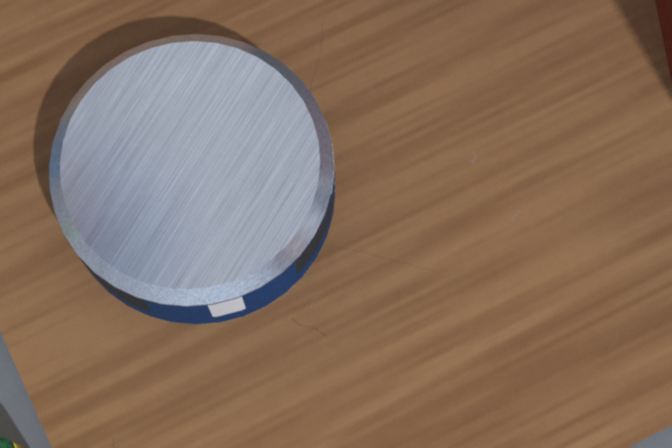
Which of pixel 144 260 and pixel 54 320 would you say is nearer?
pixel 144 260

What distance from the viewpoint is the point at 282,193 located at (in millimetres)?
420

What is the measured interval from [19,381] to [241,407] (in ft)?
0.23

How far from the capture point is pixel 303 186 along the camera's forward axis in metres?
0.42

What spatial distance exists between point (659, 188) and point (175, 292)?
0.16 meters

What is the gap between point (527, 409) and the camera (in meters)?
0.44

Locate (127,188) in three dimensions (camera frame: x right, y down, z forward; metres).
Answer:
(-0.061, -0.010, 0.421)

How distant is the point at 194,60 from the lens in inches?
17.00

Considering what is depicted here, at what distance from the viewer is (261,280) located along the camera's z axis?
416 millimetres

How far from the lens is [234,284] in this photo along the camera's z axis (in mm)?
414

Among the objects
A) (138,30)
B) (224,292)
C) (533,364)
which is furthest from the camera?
(138,30)

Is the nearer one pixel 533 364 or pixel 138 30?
pixel 533 364

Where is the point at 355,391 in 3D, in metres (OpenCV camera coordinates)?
(0.006, 0.051, 0.439)

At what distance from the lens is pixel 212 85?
43.0 cm

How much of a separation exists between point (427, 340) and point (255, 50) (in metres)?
0.10

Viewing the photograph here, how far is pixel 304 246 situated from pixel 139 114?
0.06 metres

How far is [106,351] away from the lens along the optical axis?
444mm
